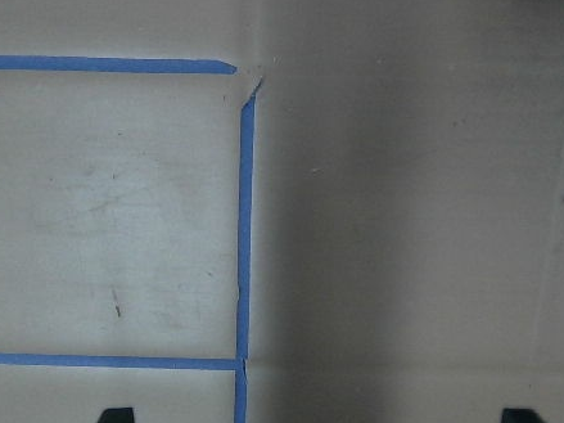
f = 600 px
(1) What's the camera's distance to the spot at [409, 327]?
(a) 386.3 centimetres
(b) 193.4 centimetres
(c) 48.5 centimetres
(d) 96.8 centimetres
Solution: c
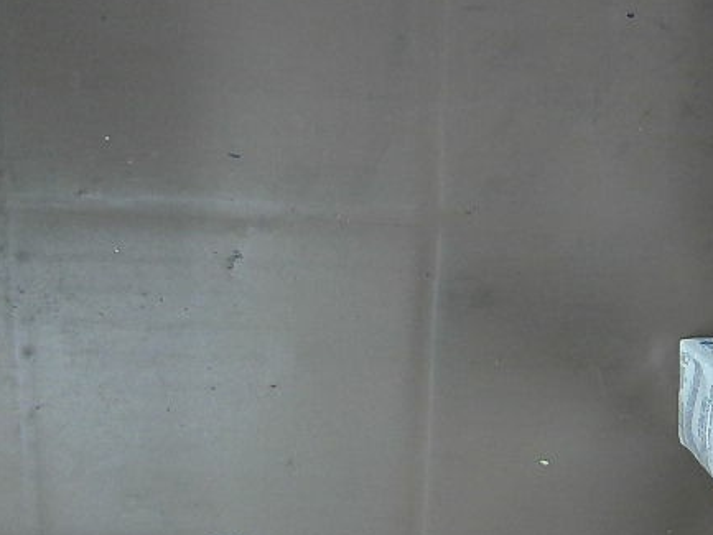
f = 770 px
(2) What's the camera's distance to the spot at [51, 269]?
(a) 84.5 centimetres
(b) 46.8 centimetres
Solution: b
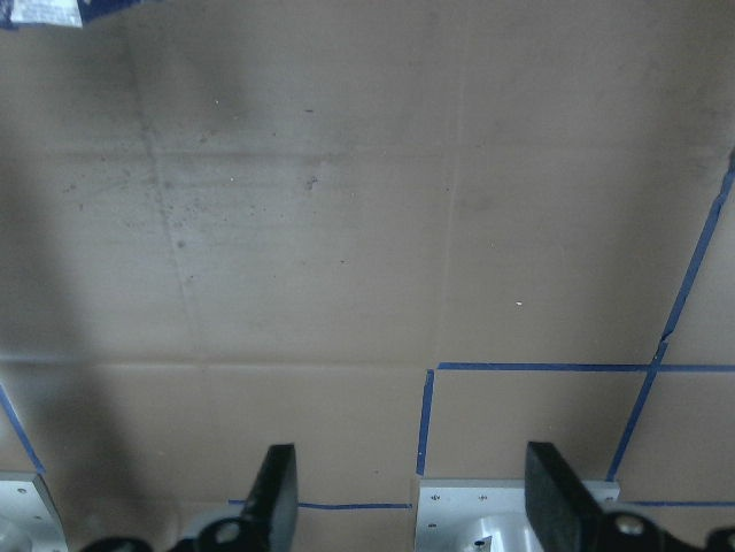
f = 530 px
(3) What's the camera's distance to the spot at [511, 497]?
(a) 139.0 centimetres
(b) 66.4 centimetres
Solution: b
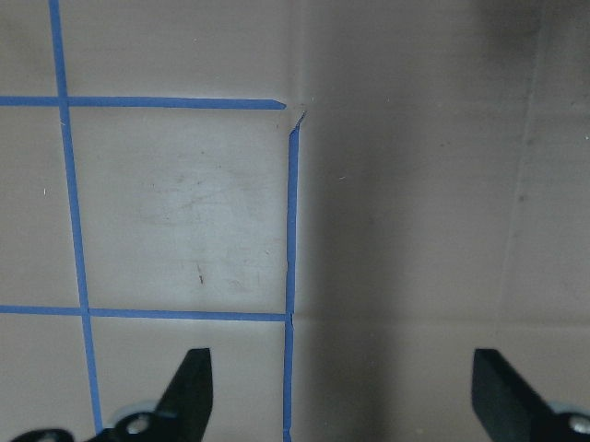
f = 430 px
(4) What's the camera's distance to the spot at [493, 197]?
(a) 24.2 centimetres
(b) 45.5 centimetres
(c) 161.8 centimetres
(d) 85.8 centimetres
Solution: b
